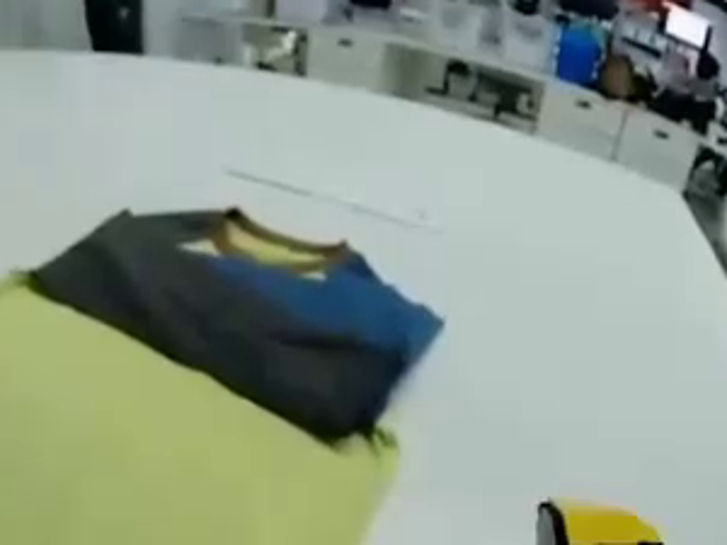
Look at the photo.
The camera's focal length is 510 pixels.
1. What's the depth to the surface at <66, 354> in millimetres? Answer in JSON.
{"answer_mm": 324}
2. How far is the surface at <573, 311> away from the surface at <238, 531> in millimetres? Answer in JSON.
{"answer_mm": 391}
3. Hey, which is nearer the camera, the surface at <396, 534> or the surface at <573, 311>? Answer in JSON.
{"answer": "surface at <396, 534>"}
4. Please report the distance between the lens and the surface at <420, 245>. (in millimetres) Answer in JSON.
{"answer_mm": 556}
5. What distance separates the surface at <420, 245> from the surface at <66, 354> in millimetres? Answer in JSON.
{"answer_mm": 370}
6. Given 600 mm, is the surface at <136, 328> nearer the camera than that? Answer in JSON.
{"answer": true}
